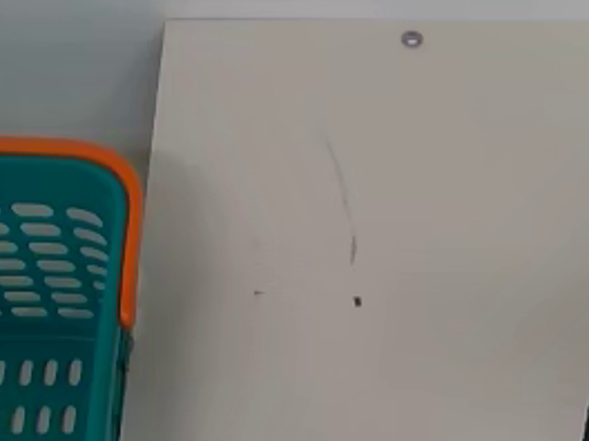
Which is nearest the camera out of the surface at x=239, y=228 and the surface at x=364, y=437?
The surface at x=364, y=437

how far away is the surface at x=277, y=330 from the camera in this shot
About 49.0 cm

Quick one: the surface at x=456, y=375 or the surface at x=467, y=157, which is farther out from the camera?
The surface at x=467, y=157

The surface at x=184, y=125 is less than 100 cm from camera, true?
Yes

